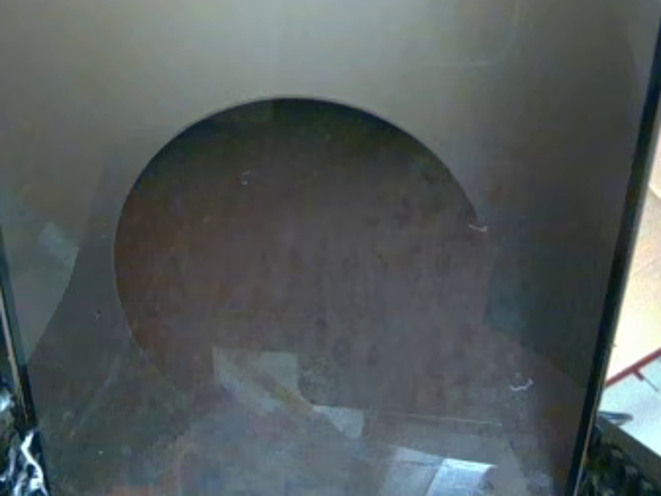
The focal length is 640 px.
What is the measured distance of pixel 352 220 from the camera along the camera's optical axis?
0.265ft

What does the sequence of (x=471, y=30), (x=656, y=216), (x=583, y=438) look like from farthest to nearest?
(x=656, y=216) > (x=583, y=438) > (x=471, y=30)

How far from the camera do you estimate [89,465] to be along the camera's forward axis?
0.317ft

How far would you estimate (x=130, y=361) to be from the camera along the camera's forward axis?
0.09m

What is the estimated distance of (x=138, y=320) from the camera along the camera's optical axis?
8.7 centimetres

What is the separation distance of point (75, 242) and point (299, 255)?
0.096 ft

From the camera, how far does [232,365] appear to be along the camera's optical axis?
0.292ft

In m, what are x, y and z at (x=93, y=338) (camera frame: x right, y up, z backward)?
(-0.033, -0.012, -0.088)

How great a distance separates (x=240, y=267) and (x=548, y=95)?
4.3 cm

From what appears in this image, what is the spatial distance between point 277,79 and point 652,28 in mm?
43

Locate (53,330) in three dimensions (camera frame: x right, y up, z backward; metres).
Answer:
(-0.038, -0.011, -0.088)

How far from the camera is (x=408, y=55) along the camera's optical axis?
0.07 meters

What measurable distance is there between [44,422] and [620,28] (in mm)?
93

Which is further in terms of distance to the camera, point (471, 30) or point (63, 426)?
point (63, 426)

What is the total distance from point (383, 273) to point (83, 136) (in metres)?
0.04

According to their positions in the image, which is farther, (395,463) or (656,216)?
(656,216)

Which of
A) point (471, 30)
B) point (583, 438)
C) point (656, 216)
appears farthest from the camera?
point (656, 216)

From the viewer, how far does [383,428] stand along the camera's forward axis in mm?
93

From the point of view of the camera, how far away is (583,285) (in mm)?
83

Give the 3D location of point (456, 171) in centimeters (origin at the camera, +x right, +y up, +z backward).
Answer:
(1.5, 0.9, -7.8)

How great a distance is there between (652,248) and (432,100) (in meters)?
0.92

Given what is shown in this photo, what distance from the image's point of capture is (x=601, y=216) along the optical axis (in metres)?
0.08
